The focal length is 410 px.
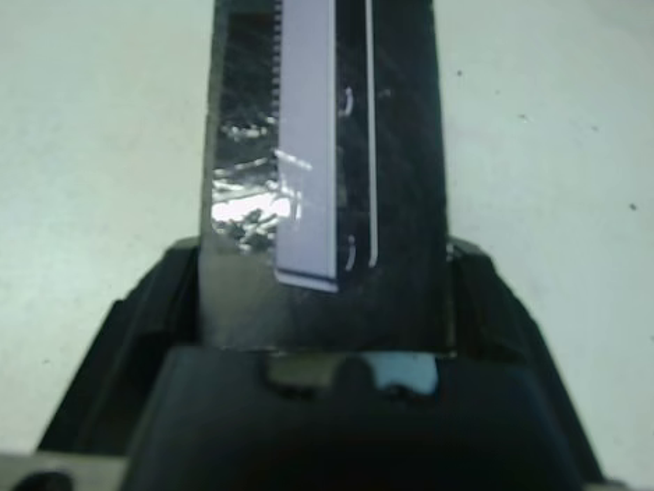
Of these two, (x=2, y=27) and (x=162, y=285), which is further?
(x=2, y=27)

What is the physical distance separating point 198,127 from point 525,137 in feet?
0.435

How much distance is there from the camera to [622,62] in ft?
0.706

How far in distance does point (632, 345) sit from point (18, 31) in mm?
242

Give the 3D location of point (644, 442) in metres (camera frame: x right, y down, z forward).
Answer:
(0.110, 0.068, 0.136)

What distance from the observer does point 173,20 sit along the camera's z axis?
16.0cm

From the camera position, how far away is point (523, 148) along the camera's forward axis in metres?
0.176

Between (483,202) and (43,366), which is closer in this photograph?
(43,366)

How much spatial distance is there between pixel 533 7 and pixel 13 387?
0.270 m

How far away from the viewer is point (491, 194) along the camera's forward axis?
16.4cm

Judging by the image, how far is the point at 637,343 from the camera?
150 mm

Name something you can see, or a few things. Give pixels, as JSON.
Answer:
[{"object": "lid", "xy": [320, 127]}]

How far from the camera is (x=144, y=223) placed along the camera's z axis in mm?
127

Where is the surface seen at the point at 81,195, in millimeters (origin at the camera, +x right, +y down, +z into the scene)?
(-74, -15, 125)

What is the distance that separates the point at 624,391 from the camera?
5.58 inches

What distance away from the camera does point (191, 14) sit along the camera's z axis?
164mm

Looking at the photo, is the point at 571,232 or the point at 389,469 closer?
the point at 389,469

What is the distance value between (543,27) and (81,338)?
0.243 metres
